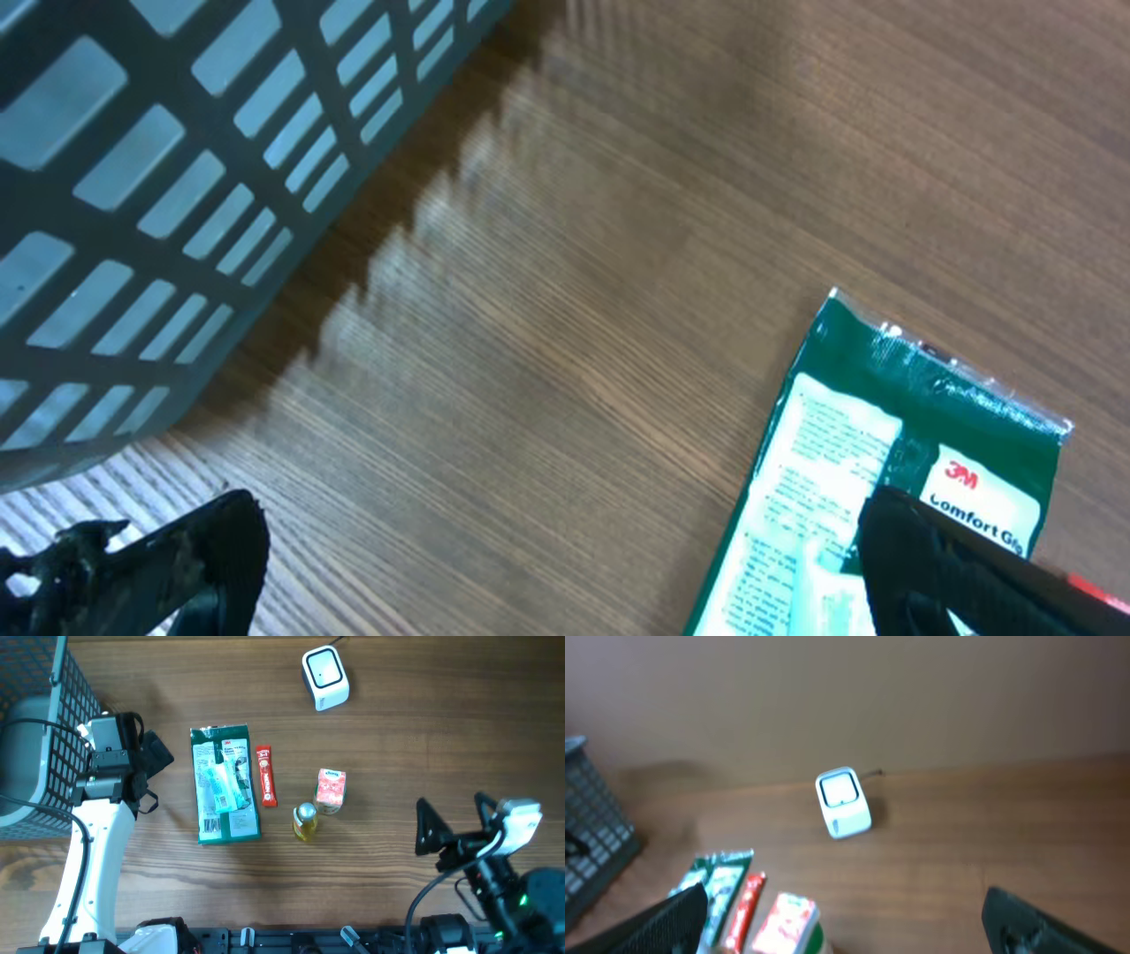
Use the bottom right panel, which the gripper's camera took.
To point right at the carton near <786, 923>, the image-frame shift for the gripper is down.
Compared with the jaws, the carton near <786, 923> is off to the left.
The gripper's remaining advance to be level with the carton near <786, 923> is 17 cm.
